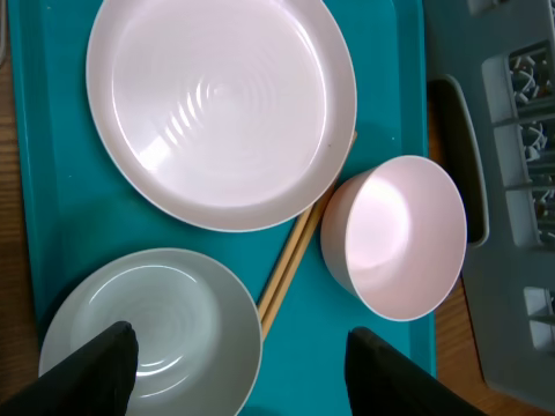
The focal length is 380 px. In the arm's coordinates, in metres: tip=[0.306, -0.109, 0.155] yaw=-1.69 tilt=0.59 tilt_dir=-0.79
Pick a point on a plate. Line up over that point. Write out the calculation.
Plate: at (222, 94)
Spot straight below the gripper: (151, 263)
Gap right in the image ≈ 0.049 m
Gap up in the image ≈ 0.111 m
Image right, in the arm's axes = (cos(yaw), sin(yaw)) = (cos(-1.69), sin(-1.69)) = (-0.119, -0.993)
Image up, in the arm's axes = (-sin(yaw), cos(yaw)) = (0.993, -0.119)
Move = gap right × image right + gap up × image up = 0.049 × (-0.119, -0.993) + 0.111 × (0.993, -0.119) = (0.104, -0.062) m
Goal = tip + move = (0.306, -0.109) + (0.104, -0.062) = (0.410, -0.171) m
Length of the move = √(0.104² + (-0.062)²) = 0.121 m
Already lined up (within 0.02 m)? 0.121 ≥ 0.02, so no
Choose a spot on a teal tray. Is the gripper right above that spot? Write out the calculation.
Teal tray: at (94, 223)
Spot straight below the gripper: (151, 263)
Gap right in the image ≈ -0.032 m
Gap up in the image ≈ 0.023 m
Image right, in the arm's axes = (cos(yaw), sin(yaw)) = (cos(-1.69), sin(-1.69)) = (-0.119, -0.993)
Image up, in the arm's axes = (-sin(yaw), cos(yaw)) = (0.993, -0.119)
Move = gap right × image right + gap up × image up = -0.032 × (-0.119, -0.993) + 0.023 × (0.993, -0.119) = (0.027, 0.029) m
Goal = tip + move = (0.306, -0.109) + (0.027, 0.029) = (0.333, -0.080) m
Length of the move = √(0.027² + 0.029²) = 0.040 m
Lined up (within 0.02 m)? 0.040 ≥ 0.02, so no
